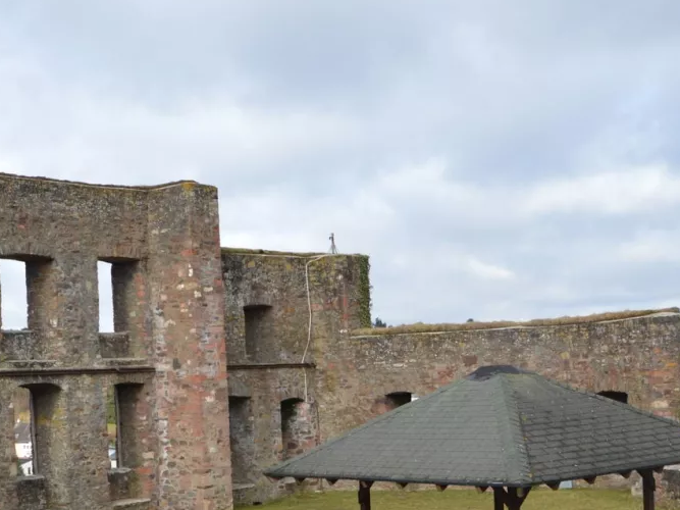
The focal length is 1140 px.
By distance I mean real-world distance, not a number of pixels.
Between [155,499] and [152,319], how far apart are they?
3.44 m

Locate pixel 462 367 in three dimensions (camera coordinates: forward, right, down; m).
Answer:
(24.63, 2.52, 2.39)

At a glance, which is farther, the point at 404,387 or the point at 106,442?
the point at 404,387

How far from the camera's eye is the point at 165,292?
21.6 meters

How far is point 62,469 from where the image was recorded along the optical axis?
19.9 metres

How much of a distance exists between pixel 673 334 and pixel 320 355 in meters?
7.32

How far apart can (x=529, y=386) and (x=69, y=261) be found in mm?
10769

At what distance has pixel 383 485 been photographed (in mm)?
25889

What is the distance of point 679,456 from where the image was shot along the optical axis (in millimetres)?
11842

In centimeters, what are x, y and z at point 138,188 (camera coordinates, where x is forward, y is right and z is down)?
(2194, -389, -130)

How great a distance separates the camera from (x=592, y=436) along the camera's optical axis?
11649mm

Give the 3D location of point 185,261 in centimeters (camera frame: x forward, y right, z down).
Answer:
(2146, -292, 12)

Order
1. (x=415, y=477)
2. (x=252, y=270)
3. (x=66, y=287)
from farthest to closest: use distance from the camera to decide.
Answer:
(x=252, y=270) → (x=66, y=287) → (x=415, y=477)

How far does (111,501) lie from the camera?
812 inches

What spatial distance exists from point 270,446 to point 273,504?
1.49 meters

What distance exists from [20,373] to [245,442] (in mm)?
6212

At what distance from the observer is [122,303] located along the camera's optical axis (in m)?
22.0

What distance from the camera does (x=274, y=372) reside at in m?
24.7

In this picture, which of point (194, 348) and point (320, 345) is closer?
point (194, 348)

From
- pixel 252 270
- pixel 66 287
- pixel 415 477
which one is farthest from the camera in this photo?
pixel 252 270

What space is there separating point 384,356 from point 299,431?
98.7 inches

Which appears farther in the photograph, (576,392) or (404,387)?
(404,387)

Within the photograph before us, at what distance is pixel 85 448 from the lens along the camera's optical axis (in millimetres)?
20235
